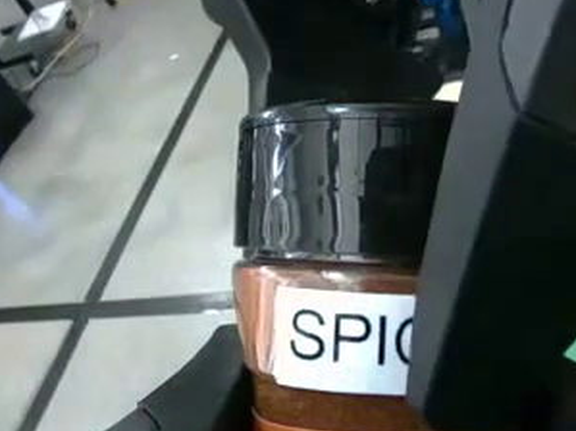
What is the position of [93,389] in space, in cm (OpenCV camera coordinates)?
(-57.9, 52.1, 185.2)

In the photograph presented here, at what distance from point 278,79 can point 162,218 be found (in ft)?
7.355

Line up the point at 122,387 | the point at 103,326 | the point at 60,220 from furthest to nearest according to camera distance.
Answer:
the point at 60,220 → the point at 103,326 → the point at 122,387

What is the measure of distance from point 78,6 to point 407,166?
5035 mm

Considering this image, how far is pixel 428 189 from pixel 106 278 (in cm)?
224.8

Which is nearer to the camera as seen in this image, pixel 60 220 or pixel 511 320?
pixel 511 320

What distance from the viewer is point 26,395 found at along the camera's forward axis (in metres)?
1.958

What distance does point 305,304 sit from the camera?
7.8 centimetres

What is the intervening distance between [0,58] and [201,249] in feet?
8.920

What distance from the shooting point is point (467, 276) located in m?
0.064

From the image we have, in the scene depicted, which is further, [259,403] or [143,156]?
[143,156]

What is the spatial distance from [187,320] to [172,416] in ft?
6.111

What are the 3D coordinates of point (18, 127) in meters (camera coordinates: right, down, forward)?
(-1.486, -0.480, 3.521)

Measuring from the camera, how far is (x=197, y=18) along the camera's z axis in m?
3.604

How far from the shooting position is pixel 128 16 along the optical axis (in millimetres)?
4158

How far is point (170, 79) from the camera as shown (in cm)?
317.9

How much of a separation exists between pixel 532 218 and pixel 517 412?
0.088 ft

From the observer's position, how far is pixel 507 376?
70mm

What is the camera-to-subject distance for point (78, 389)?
73.89 inches

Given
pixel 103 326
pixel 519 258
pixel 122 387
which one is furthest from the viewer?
pixel 103 326

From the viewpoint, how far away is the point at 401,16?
6.17 inches

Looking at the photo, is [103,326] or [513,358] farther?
[103,326]

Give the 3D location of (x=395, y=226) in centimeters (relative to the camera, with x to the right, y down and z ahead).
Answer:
(1.3, 0.1, 7.7)
